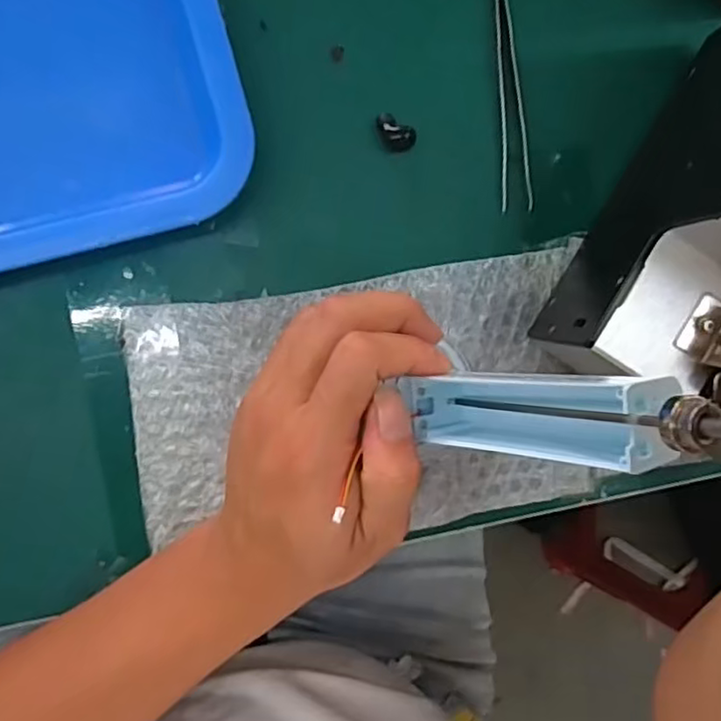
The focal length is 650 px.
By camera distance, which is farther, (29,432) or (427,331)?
(29,432)

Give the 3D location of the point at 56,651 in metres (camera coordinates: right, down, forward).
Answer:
(-0.124, 0.119, 0.284)

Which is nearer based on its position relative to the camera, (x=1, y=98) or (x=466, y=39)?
(x=466, y=39)

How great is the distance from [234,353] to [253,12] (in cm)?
16.1

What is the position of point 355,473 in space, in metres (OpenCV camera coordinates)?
(-0.002, 0.041, 0.243)

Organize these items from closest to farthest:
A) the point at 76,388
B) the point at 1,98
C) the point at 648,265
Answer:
the point at 648,265, the point at 76,388, the point at 1,98

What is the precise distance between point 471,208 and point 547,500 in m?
0.15

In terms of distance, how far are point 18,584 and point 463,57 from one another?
1.083ft

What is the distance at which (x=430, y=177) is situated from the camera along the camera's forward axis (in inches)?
12.55

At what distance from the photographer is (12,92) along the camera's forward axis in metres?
0.40

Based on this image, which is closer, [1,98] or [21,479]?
[21,479]

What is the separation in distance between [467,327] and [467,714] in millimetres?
315

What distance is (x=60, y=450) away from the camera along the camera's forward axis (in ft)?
1.03

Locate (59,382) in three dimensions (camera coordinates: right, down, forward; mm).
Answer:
(-138, 10, 309)

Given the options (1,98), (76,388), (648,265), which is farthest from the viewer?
(1,98)

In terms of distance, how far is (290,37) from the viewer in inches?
12.22

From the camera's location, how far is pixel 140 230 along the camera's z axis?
277mm

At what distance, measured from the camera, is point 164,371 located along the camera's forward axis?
1.022 feet

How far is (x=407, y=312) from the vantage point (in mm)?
260

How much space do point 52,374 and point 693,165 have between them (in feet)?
1.03

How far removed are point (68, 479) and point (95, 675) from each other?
0.09m

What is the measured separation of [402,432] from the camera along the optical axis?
0.24 m

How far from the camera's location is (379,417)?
0.24 m
